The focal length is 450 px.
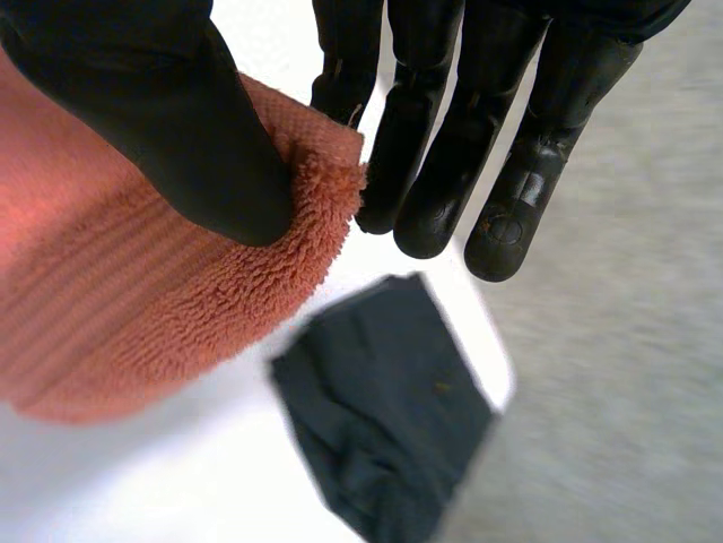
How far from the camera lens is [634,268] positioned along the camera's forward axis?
0.622 metres

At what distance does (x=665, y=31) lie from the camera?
1.786ft

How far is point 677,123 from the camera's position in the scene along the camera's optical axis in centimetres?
55.9

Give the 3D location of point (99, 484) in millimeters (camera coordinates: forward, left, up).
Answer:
(261, 152, -128)

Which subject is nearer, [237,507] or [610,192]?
[237,507]

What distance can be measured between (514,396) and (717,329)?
0.308m

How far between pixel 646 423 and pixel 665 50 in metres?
0.517

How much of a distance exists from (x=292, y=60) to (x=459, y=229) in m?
0.370

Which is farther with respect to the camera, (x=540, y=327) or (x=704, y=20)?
(x=540, y=327)

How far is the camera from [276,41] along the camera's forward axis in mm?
560

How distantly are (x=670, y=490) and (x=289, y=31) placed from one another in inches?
33.92

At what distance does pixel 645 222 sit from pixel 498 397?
0.325 metres

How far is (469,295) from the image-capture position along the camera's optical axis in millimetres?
725

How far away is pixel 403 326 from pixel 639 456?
20.22 inches

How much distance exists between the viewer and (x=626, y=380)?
661mm

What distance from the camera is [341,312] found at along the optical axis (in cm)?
36.8

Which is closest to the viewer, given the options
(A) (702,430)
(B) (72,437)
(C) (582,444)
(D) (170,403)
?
(B) (72,437)

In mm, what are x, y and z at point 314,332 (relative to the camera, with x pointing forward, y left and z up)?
(354, 34, -51)

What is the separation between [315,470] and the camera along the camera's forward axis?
1.208 feet

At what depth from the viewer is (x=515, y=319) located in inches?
28.86

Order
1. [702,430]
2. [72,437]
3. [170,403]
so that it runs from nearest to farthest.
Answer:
[72,437] < [170,403] < [702,430]

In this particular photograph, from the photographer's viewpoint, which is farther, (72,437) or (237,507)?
(237,507)

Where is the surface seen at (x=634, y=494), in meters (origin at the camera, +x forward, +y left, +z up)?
(0.691, -0.434, -0.356)
